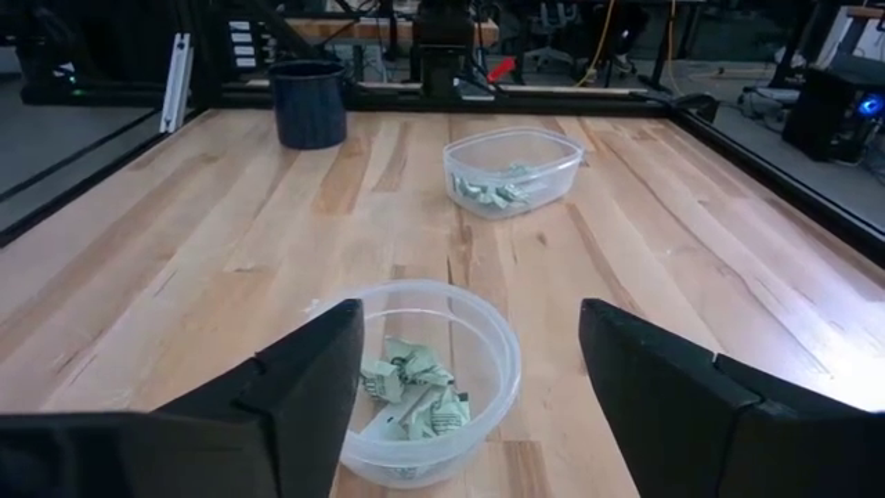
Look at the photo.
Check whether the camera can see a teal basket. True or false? false
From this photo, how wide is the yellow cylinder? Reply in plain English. I can't spot any yellow cylinder.
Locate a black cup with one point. (307, 103)
